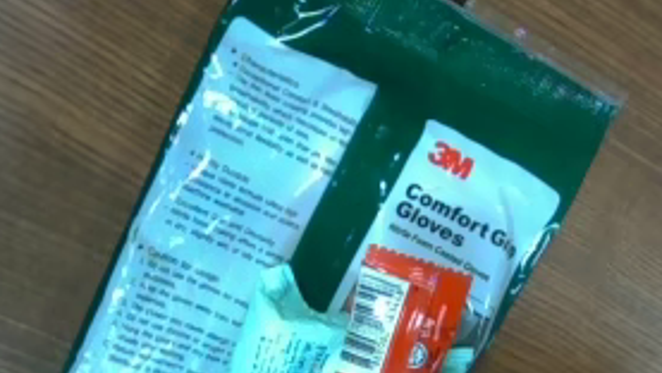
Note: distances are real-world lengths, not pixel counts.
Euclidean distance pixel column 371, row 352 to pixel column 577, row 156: 0.110 meters.
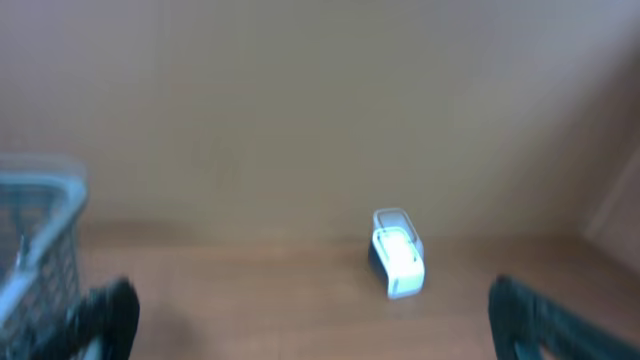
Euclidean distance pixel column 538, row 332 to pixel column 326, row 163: 0.630 meters.
